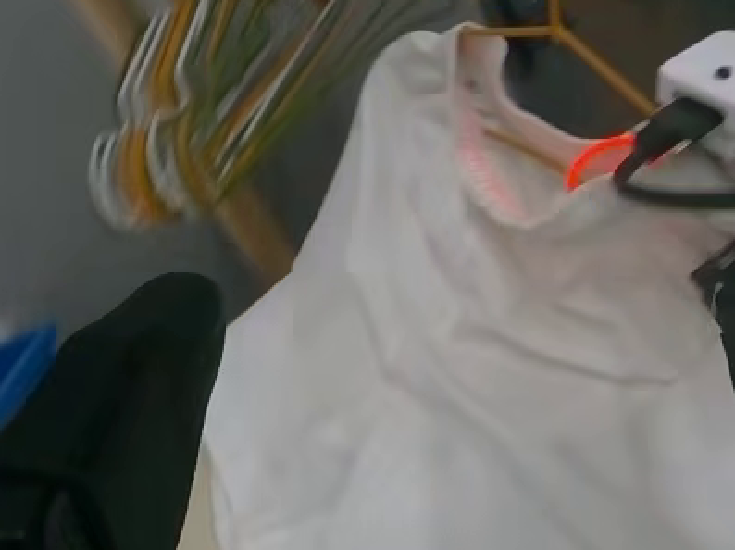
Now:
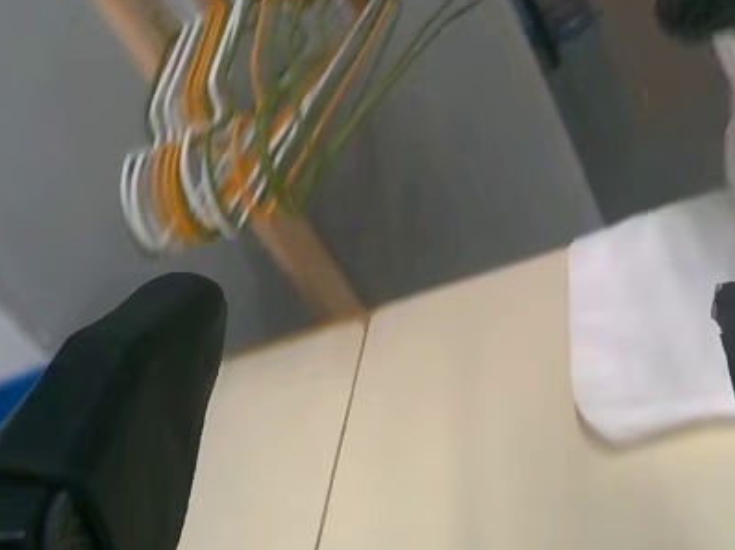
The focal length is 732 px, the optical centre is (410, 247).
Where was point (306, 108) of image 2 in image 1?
[270, 96]
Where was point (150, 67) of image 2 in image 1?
[120, 56]
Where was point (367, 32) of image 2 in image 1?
[329, 27]
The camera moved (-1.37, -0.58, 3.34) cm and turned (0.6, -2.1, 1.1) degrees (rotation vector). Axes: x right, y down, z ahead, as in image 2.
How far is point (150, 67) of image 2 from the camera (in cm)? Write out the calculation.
Same point in image 1: (120, 56)
Lens distortion: small
With the camera's turn undone = (120, 56) rotated by (-0.6, 2.1, -1.1) degrees = (148, 72)
Parallax in y = 72 − 67 = 5 px, too small to triangulate
Depth by eye ≈ 49.8 cm
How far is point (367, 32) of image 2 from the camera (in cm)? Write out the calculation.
Same point in image 1: (329, 27)
Lens distortion: small
With the camera's turn undone = (329, 27) rotated by (-0.6, 2.1, -1.1) degrees = (352, 37)
Parallax in x = 352 − 367 = -15 px
Pixels from centre = 352 − 410 = -58 px
Depth = (focal length × move right − pixels from centre × move ahead) / parallax = (732 × (-1.37) − (-58) × 3.34) / (-15) = (-1002.84 − (-193.72)) / (-15) = -809.12 / (-15) = 53.9 cm
